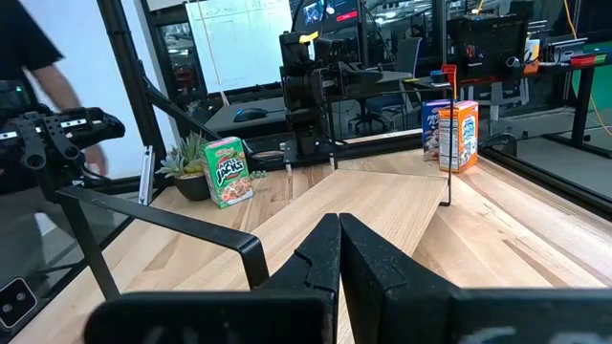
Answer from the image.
How far is the orange box at (466, 108) from me, looking through this camera, in inches? Round it. Don't use digits. Twenty-two inches.
How far is the blue box at (430, 106) from me, looking through this camera, in inches? Round it. Don't use digits. Twenty-five inches.
How far is the green cereal box at (226, 171) from me, looking through this camera, in inches? Round it. Don't use digits. Twenty-three inches.
how wide the green cereal box at (226, 171) is, in inches? Round it. Don't use digits. Three inches.
Need to know how long the green cereal box at (226, 171) is before moving on. (Unit: inches) Round it. Don't use digits. Five inches.
